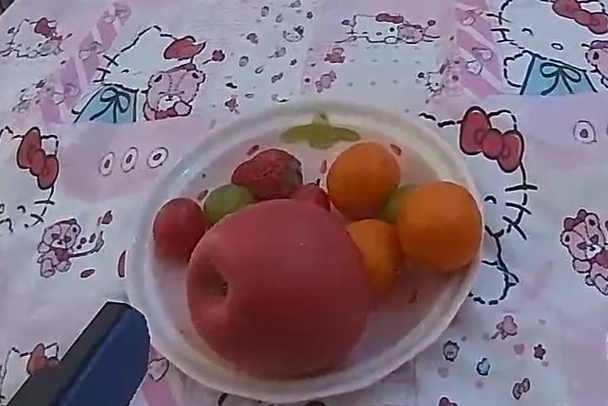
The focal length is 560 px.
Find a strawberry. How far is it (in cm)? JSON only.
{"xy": [271, 176], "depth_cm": 32.2}
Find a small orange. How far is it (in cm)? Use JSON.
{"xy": [437, 222], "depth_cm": 26.4}
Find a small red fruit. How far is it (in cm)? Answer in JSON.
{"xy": [180, 225], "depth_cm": 29.8}
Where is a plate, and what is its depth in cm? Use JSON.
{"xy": [412, 316], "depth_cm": 26.3}
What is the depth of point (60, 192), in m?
0.359
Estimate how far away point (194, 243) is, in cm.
29.8
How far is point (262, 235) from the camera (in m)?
0.231
